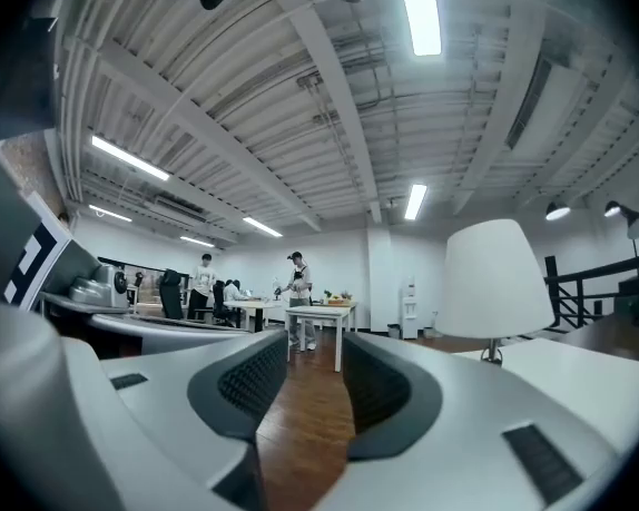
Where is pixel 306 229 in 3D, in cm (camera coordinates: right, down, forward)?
(-35.0, -69.9, 451.4)

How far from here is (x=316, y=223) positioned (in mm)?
4131

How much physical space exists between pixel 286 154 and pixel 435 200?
10.714 ft

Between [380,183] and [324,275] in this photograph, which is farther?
[324,275]

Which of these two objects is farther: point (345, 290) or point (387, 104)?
point (345, 290)

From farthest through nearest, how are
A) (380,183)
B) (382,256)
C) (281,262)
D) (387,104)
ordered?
(281,262) > (382,256) > (380,183) > (387,104)

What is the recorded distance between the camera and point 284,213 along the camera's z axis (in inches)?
159.17

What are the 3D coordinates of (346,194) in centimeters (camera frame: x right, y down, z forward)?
(55.0, -122.7, 320.4)

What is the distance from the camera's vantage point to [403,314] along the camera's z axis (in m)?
2.987

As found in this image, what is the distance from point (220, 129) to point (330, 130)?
135.7cm

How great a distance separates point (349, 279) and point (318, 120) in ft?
10.520

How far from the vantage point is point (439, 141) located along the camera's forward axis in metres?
1.717

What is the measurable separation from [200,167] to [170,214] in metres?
1.710

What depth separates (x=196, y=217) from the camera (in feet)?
11.147

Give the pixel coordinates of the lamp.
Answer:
(495, 277)

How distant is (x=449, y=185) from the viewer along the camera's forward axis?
260.1 cm

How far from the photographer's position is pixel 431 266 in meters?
3.209

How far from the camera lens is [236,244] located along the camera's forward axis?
5317 mm
